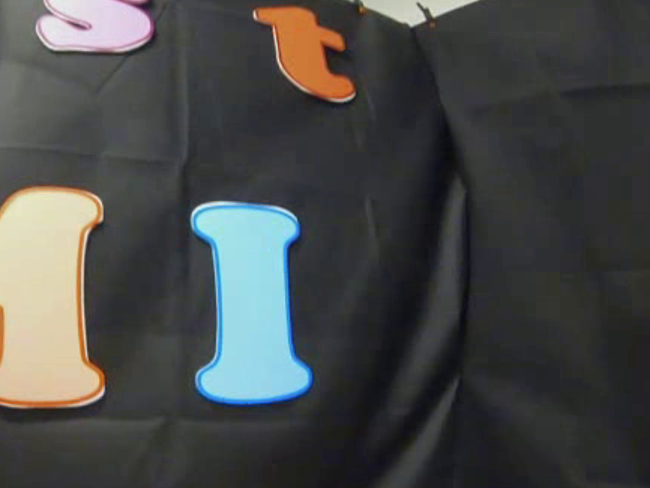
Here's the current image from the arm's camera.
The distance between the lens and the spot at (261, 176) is 0.732 metres.
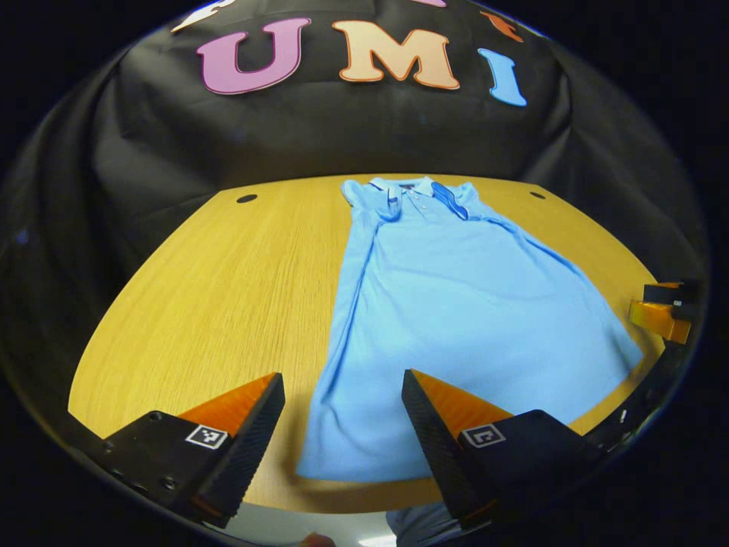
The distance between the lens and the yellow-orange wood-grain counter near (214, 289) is 0.259 metres.
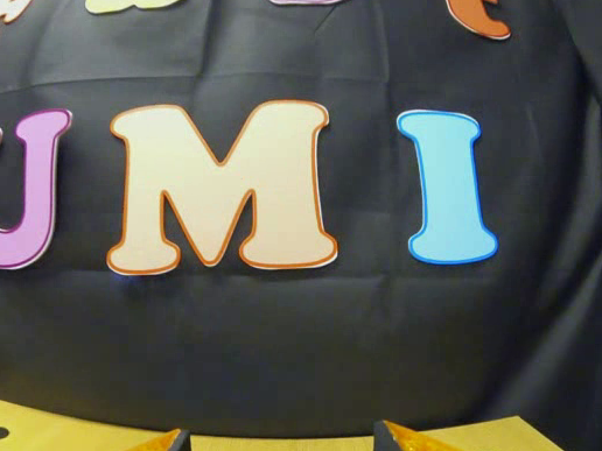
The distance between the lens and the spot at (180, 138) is 0.552 metres.
